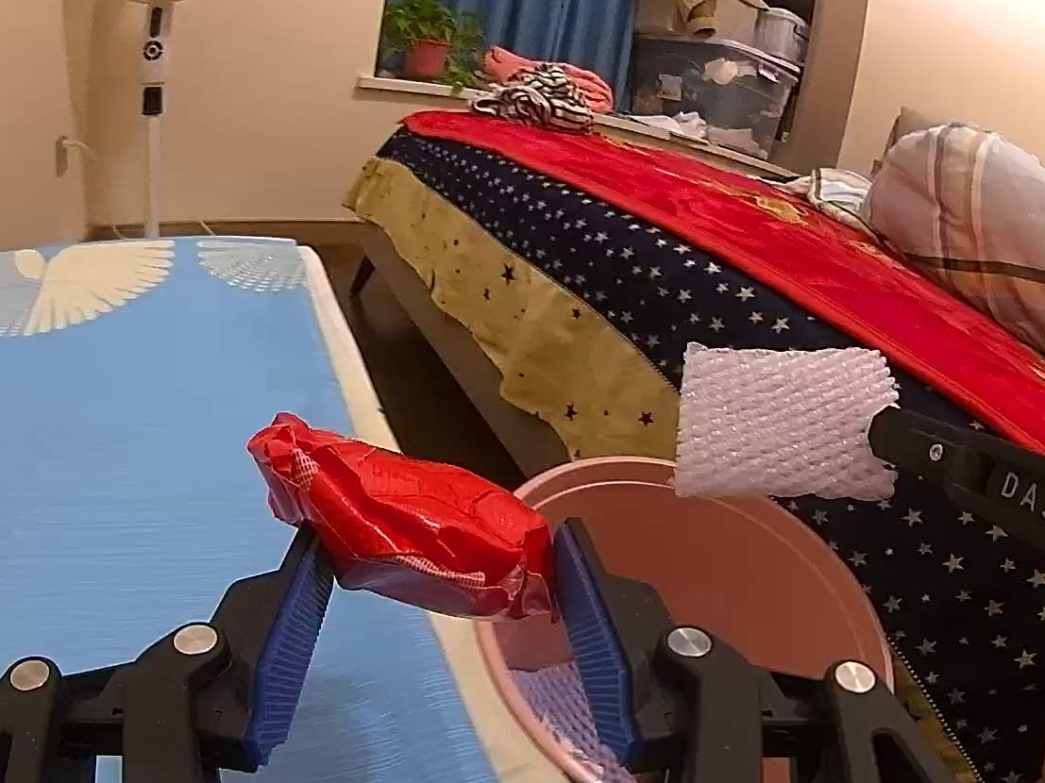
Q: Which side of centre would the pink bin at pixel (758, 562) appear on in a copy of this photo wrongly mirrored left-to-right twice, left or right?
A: right
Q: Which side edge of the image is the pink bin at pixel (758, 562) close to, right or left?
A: right
